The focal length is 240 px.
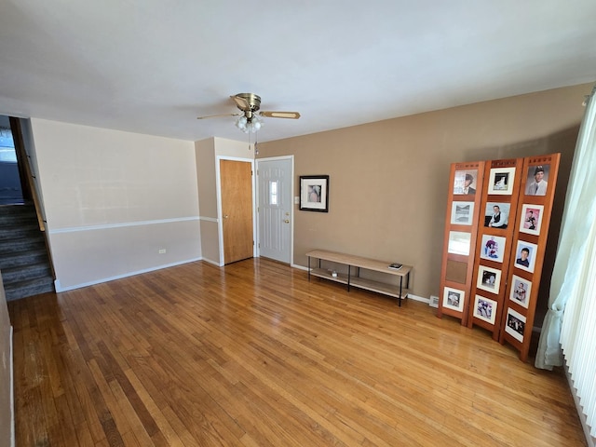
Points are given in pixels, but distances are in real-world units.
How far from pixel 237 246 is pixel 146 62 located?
3.63 m

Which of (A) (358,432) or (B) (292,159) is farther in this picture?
(B) (292,159)

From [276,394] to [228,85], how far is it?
2.65 m

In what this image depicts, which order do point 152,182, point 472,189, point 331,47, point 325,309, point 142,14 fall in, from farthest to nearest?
point 152,182 → point 325,309 → point 472,189 → point 331,47 → point 142,14

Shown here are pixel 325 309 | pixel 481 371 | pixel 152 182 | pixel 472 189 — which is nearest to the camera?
pixel 481 371

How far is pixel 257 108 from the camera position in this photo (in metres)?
2.49

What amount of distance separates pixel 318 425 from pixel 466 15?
8.64 ft

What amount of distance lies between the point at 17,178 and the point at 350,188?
1028 centimetres

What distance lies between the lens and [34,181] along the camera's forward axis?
383 cm

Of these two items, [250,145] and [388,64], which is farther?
[250,145]

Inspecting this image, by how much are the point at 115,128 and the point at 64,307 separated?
2696mm

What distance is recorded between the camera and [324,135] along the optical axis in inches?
154

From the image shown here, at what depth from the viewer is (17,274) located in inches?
136

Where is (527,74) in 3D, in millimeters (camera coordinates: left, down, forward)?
(-1913, -1246, 1968)

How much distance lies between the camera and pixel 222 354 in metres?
2.23

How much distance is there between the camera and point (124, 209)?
4.08 meters

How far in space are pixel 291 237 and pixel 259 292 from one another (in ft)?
4.66

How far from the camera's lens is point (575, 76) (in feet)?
6.63

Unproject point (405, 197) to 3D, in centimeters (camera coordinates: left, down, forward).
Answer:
(-147, -35, 323)

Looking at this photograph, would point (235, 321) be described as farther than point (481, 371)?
Yes

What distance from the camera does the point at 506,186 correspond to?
2.30 m

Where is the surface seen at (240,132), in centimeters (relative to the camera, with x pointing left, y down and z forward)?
(99, -157, 409)

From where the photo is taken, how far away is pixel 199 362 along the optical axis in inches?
83.8
